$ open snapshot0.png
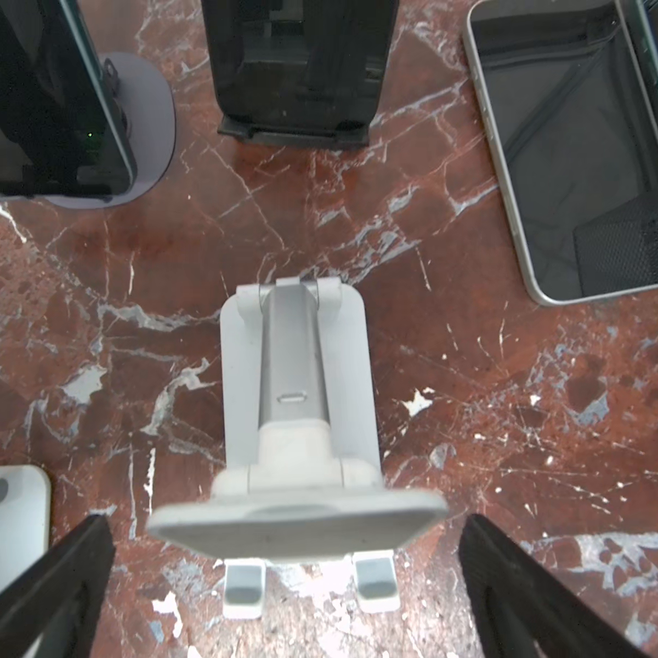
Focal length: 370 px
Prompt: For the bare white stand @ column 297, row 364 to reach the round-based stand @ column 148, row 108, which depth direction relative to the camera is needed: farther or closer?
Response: farther

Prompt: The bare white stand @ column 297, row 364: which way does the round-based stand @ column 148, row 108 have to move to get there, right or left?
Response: right

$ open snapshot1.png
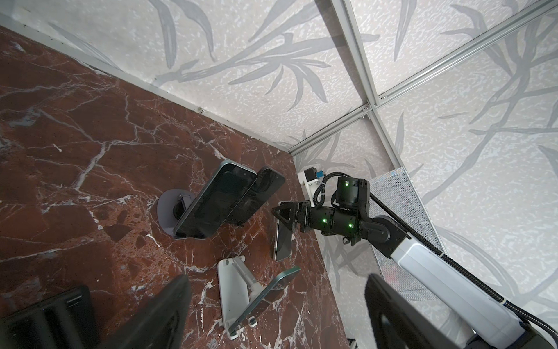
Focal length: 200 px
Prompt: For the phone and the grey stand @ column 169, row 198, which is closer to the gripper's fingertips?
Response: phone

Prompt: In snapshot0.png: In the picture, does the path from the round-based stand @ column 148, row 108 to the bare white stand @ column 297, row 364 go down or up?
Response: down

